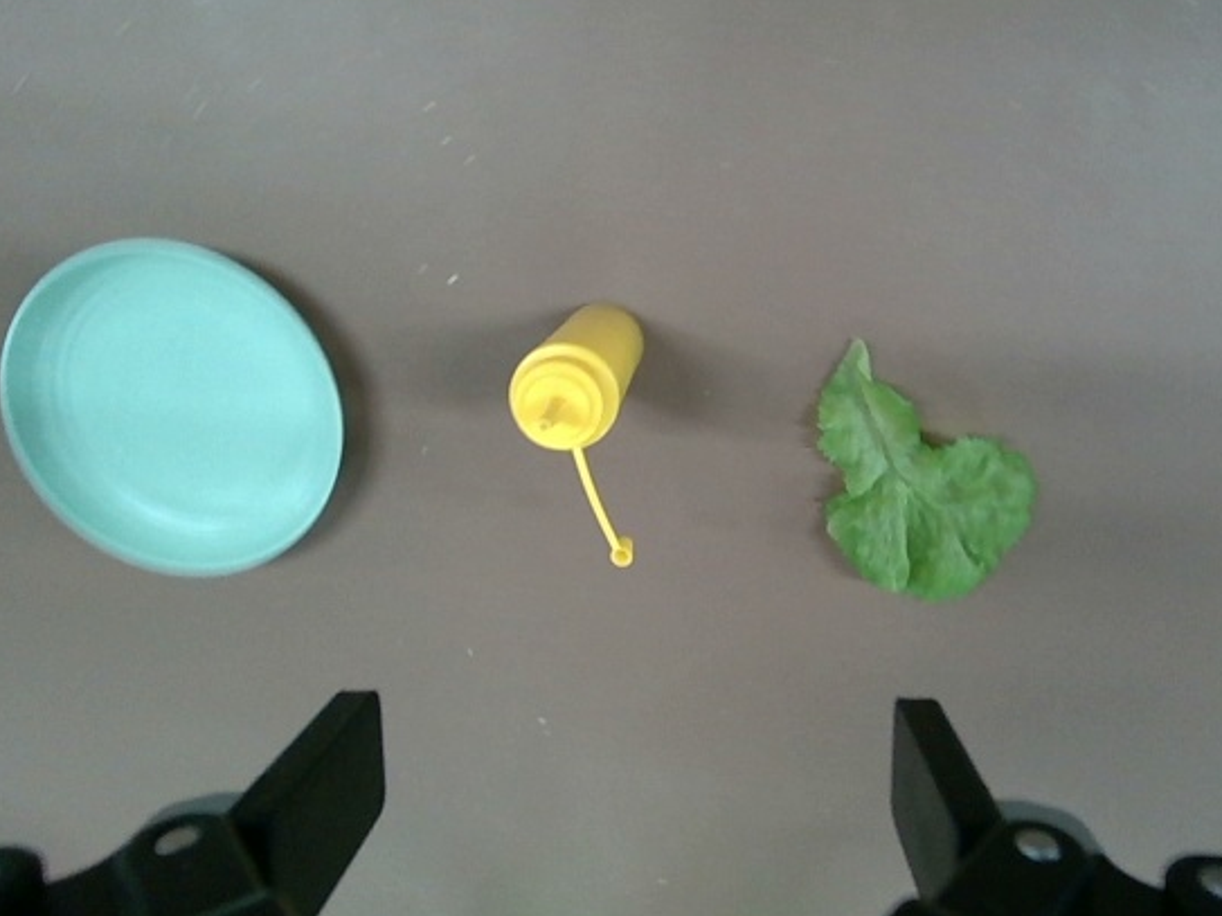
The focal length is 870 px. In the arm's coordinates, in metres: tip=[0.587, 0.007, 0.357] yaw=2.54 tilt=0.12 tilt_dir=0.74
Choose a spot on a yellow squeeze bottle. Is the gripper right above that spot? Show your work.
Yellow squeeze bottle: at (570, 383)
Where the gripper would land: (694, 360)
Error right in the picture ≈ -0.048 m
Error up in the picture ≈ 0.019 m (measured parallel to the ground, though from here the point appears below the landing spot)
Picture right, in the arm's axes = (cos(yaw), sin(yaw)) = (cos(2.54), sin(2.54)) = (-0.824, 0.566)
Picture up, in the arm's axes = (-sin(yaw), cos(yaw)) = (-0.566, -0.824)
Move = error right × picture right + error up × picture up = -0.048 × (-0.824, 0.566) + 0.019 × (-0.566, -0.824) = (0.029, -0.043) m
Goal = tip + move = (0.587, 0.007) + (0.029, -0.043) = (0.616, -0.036) m
Distance to move = √(0.029² + (-0.043)²) = 0.052 m
Lined up (within 0.02 m)? 0.052 ≥ 0.02, so no
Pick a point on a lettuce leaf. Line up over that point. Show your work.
Lettuce leaf: at (926, 518)
Where the gripper would land: (694, 360)
Error right in the picture ≈ 0.138 m
Error up in the picture ≈ -0.098 m
Picture right, in the arm's axes = (cos(yaw), sin(yaw)) = (cos(2.54), sin(2.54)) = (-0.824, 0.566)
Picture up, in the arm's axes = (-sin(yaw), cos(yaw)) = (-0.566, -0.824)
Move = error right × picture right + error up × picture up = 0.138 × (-0.824, 0.566) + (-0.098) × (-0.566, -0.824) = (-0.058, 0.159) m
Goal = tip + move = (0.587, 0.007) + (-0.058, 0.159) = (0.529, 0.166) m
Distance to move = √((-0.058)² + 0.159²) = 0.169 m
Lined up before the move (within 0.02 m)? 0.169 ≥ 0.02, so no
